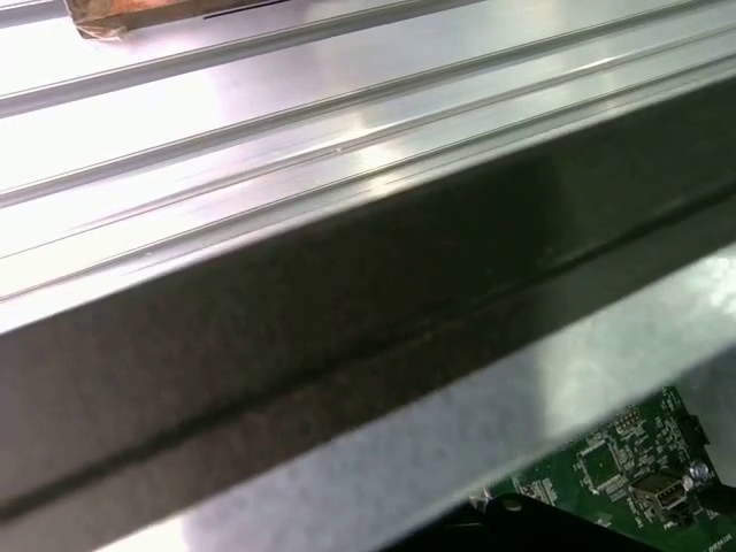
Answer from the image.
(1) Identify the one closer to the camera: the spot at 612,82 or the spot at 104,150.
Solution: The spot at 104,150
(2) Out of the spot at 607,35 and the spot at 250,182, which one is the farther away?
Solution: The spot at 607,35
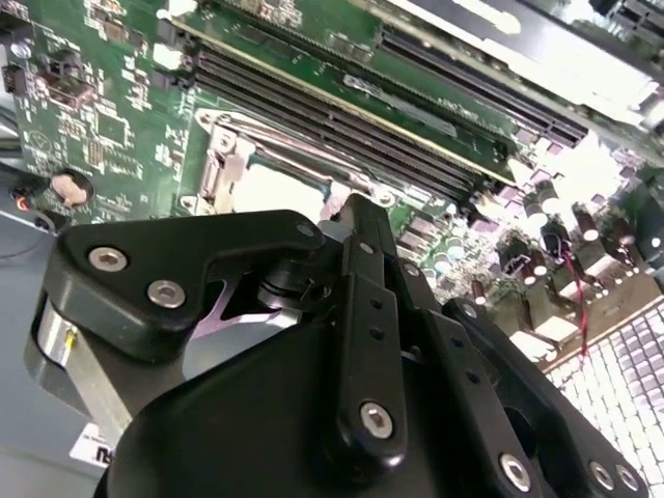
(3) Identify the one closer to the camera: the spot at 284,168 or the spot at 313,245.
Solution: The spot at 313,245
(4) Out of the spot at 585,43 and the spot at 112,395, which one is the farther away?
Solution: The spot at 585,43
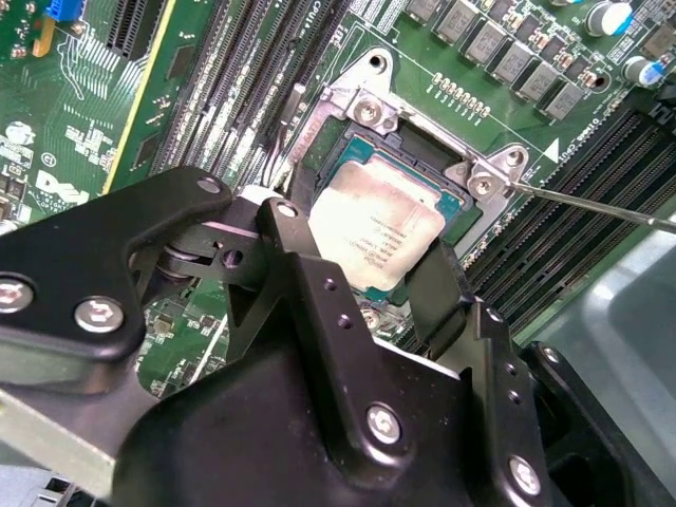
(5) Identify the one closer to the camera: the spot at 394,143 or the spot at 413,458.
Solution: The spot at 413,458
(6) Out of the spot at 420,72 and the spot at 71,164, which one is the farther away?
Solution: The spot at 71,164
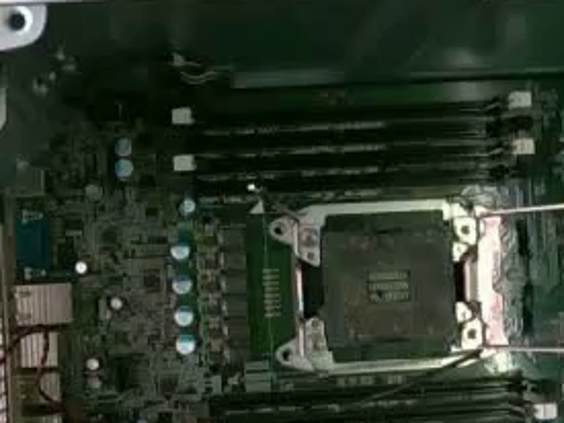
(7) Identify the one closer to the camera: the spot at 482,311 or the spot at 423,27.
Solution: The spot at 423,27
